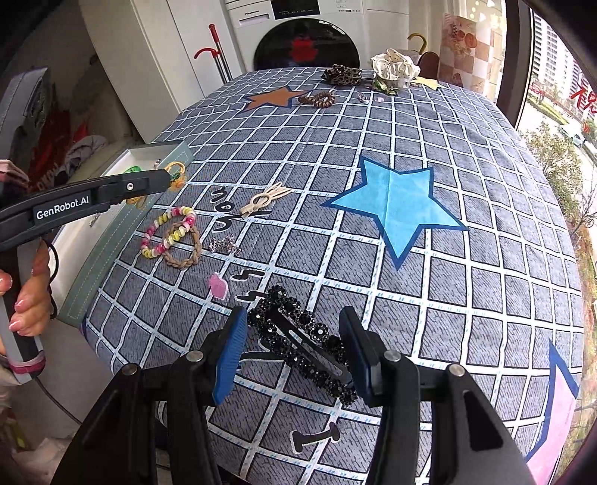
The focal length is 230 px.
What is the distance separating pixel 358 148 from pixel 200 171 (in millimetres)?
201

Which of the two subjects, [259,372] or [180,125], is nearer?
[259,372]

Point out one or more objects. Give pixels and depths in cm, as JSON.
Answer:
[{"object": "black clip", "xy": [302, 335], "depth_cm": 11.3}]

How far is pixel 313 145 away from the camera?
25.7 cm

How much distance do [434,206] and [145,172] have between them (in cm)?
24.7

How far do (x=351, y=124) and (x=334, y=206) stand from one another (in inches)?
6.39

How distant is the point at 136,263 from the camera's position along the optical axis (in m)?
0.210

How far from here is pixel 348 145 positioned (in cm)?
24.8

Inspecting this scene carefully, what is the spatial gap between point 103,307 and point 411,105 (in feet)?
1.751

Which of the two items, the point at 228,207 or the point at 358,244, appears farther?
the point at 228,207

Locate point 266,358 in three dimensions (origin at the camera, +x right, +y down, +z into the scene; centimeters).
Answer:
(-1.7, 6.9, 14.0)

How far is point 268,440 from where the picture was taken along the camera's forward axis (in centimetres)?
11.1

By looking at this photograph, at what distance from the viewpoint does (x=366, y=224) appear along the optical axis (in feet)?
0.605

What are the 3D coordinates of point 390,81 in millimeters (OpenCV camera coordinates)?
(190, -335, 318)

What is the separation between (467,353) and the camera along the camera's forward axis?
0.114m

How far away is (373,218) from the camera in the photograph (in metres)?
0.187

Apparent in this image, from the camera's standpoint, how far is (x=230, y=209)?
22.2 centimetres

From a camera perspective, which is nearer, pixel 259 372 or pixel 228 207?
pixel 259 372
